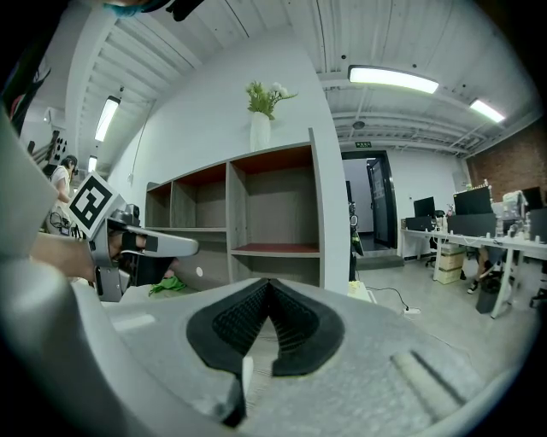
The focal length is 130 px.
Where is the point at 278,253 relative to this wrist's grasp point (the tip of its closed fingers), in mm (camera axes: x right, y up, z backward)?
(22, -36, -204)

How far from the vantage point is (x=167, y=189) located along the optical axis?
1.808ft

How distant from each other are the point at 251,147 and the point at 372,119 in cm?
264.7

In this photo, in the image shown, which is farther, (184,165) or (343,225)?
(184,165)

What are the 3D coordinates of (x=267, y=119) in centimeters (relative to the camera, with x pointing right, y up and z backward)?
(-1.7, 33.3, -38.1)

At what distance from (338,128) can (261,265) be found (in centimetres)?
279.9

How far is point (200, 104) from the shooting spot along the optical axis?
0.63 meters

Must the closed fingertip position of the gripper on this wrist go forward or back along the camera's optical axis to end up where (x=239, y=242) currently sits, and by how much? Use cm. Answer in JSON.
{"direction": "forward", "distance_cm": 29.5}

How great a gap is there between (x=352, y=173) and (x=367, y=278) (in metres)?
2.72

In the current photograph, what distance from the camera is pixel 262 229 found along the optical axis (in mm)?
464

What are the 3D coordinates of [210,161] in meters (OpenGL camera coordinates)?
(-0.292, 0.264, -0.556)

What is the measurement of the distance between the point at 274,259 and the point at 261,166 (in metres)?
0.33

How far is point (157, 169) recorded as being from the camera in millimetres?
746

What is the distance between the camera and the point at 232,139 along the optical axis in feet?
1.71

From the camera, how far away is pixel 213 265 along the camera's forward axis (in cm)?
53.8

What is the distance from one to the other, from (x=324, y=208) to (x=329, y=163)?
6.13 inches

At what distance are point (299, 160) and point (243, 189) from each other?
21.2 centimetres

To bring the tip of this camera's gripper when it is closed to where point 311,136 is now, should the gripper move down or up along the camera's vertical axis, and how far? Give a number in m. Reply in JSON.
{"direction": "up", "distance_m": 0.257}

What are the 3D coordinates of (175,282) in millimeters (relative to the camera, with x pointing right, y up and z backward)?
(-533, -361, -573)

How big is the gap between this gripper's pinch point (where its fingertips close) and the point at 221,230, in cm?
29.6

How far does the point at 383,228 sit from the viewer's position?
2630mm

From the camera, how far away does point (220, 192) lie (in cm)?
53.0

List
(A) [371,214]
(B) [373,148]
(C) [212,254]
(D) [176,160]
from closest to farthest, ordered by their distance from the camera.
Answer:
(C) [212,254] < (D) [176,160] < (B) [373,148] < (A) [371,214]

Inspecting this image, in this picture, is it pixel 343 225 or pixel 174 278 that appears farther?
pixel 174 278

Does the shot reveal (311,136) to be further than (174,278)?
No

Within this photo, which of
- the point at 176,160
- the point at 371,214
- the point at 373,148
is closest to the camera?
the point at 176,160

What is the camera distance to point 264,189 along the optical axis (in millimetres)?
464
